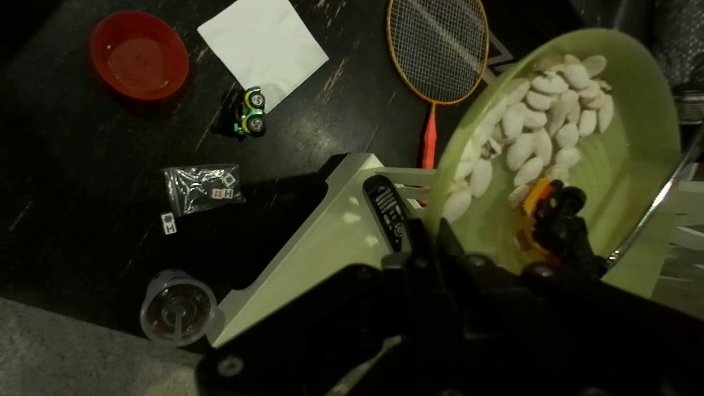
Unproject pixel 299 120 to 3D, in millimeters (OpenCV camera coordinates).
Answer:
(-104, -151, 757)

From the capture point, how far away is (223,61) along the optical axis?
675 mm

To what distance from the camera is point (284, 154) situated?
2.451 feet

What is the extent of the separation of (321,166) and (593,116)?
61.4 cm

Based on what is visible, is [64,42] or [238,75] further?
[238,75]

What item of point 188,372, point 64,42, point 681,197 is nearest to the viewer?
point 681,197

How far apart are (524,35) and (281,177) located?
0.983 metres

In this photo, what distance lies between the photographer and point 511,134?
7.32 inches

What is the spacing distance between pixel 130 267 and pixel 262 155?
280mm

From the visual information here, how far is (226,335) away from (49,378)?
634 millimetres

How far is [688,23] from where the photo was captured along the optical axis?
132.4 cm

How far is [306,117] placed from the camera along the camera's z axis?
0.763 meters

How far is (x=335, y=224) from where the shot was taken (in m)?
0.719

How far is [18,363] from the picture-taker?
920mm

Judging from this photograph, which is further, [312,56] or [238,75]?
[312,56]

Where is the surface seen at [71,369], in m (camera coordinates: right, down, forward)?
(-0.680, 0.404, 0.970)

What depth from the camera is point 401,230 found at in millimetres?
756

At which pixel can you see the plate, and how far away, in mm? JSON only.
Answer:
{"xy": [657, 88], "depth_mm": 206}
